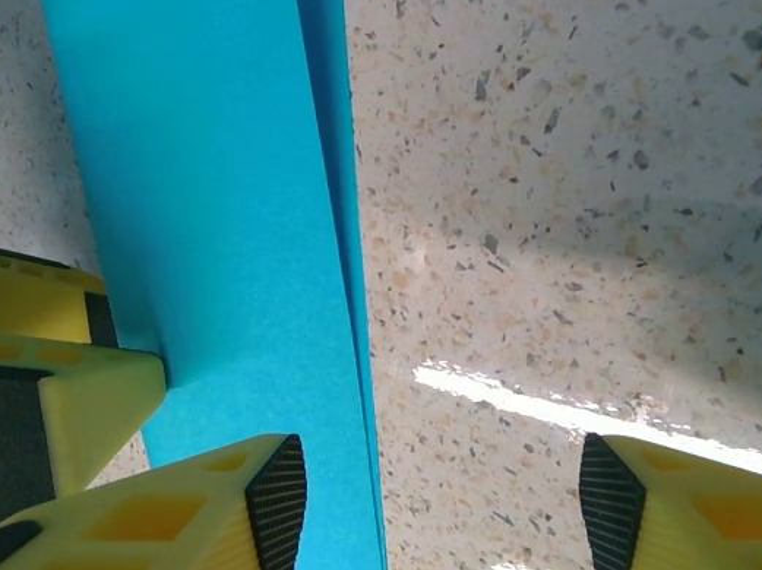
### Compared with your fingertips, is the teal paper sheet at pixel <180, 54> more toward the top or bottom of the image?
top

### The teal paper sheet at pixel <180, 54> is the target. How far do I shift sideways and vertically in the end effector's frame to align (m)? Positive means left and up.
[0.066, 0.053]

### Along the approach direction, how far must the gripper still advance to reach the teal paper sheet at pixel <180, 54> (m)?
0.083

